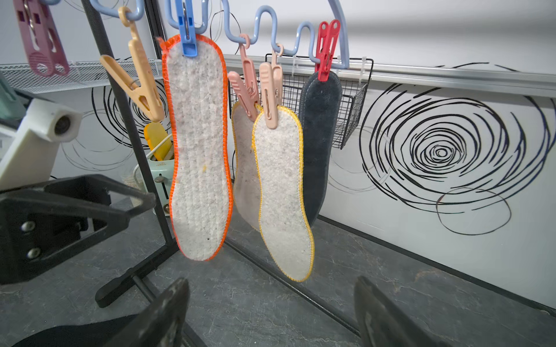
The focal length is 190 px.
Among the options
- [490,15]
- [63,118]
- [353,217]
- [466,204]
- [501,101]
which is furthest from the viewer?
[353,217]

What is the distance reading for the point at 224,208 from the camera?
241 mm

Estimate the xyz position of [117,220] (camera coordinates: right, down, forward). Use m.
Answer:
(-0.143, 0.041, 0.178)

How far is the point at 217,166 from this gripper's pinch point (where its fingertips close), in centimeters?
15.6

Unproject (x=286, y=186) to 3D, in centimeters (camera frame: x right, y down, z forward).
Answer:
(1.7, 1.6, 23.1)

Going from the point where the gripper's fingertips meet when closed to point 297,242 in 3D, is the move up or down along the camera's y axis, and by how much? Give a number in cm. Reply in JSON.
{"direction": "down", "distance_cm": 3.1}

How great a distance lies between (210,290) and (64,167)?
586 mm

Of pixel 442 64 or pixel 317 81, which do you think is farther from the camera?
pixel 442 64

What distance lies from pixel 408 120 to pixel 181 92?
1.536 ft

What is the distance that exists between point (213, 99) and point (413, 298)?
20.59 inches

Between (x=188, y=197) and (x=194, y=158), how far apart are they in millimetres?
47

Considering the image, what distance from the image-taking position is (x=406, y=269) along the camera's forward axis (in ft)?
1.514

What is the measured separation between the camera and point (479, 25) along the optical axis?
320mm

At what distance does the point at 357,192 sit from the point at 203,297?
46.7 centimetres

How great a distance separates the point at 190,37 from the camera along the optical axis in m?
0.168

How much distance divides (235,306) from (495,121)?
60.6 cm

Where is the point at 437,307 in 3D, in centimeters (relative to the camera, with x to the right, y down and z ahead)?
(33.6, 25.6, 39.4)

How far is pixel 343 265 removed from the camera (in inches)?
18.59

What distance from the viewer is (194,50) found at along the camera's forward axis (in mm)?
174

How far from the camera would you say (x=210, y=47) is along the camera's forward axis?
0.177 m

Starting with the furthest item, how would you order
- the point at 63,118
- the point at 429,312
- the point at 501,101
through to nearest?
the point at 429,312 → the point at 501,101 → the point at 63,118

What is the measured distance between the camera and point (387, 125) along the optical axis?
46.3cm

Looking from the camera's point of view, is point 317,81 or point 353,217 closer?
point 317,81

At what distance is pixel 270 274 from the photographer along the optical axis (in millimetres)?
450

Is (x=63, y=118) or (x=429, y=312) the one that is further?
(x=429, y=312)

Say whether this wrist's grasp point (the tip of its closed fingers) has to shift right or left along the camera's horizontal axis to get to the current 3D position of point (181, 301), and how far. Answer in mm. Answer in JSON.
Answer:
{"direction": "left", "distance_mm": 41}

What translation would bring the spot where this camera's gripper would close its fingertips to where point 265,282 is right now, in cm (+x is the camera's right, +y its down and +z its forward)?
(-1.5, 18.0, 34.3)
